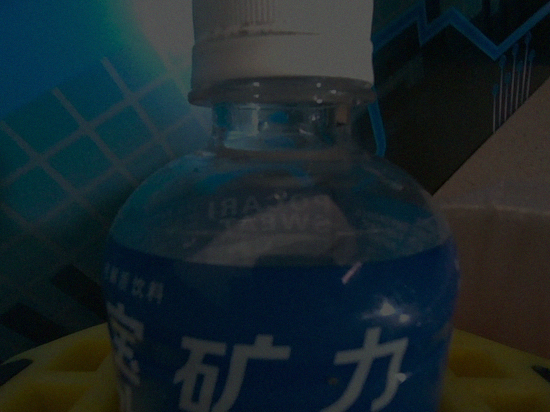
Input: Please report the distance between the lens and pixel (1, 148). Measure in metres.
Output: I'd say 0.211 m.
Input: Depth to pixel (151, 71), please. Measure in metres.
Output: 0.245 m.
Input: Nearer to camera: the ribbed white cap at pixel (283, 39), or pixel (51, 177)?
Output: Looks like the ribbed white cap at pixel (283, 39).
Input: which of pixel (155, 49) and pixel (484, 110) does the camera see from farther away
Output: Pixel (484, 110) is farther.
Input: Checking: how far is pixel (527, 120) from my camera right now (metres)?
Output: I'd estimate 0.588 m.
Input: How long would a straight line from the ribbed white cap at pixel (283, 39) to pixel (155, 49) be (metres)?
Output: 0.218 m
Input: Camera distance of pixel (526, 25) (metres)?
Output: The camera is 0.525 m from pixel (526, 25).
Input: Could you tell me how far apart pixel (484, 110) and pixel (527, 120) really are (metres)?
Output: Around 0.109 m.
